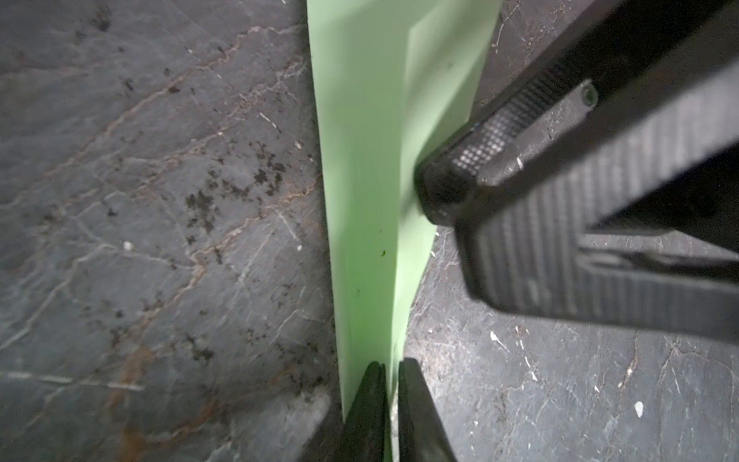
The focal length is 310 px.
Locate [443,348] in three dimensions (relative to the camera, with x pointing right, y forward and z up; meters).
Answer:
(0.027, 0.114, -0.040)

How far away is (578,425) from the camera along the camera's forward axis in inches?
5.37

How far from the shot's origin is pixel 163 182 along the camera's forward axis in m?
0.086

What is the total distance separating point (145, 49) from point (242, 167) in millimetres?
40

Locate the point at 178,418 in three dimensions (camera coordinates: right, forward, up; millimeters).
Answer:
(-45, 81, -42)

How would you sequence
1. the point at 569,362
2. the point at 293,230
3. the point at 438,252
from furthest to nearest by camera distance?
the point at 569,362
the point at 438,252
the point at 293,230

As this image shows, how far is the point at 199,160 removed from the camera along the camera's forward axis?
90mm

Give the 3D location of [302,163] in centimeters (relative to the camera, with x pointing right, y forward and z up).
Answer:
(-2.2, 10.3, 2.1)

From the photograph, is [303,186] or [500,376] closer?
[303,186]

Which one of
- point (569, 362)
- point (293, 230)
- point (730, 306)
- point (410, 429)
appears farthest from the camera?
point (569, 362)

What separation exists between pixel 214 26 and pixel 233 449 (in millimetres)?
114

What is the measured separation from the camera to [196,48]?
0.094 metres

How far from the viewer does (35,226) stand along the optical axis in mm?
75

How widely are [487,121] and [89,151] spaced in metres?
0.098

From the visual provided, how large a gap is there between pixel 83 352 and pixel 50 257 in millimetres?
21

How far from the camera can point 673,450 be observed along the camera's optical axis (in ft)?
0.534

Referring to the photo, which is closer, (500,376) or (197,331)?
(197,331)

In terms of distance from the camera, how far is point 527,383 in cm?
12.8

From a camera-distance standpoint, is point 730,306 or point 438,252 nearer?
point 730,306

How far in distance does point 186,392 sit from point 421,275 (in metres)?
0.075

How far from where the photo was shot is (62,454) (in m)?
0.073

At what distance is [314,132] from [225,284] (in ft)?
0.173

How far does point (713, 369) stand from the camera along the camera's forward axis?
19.8 cm
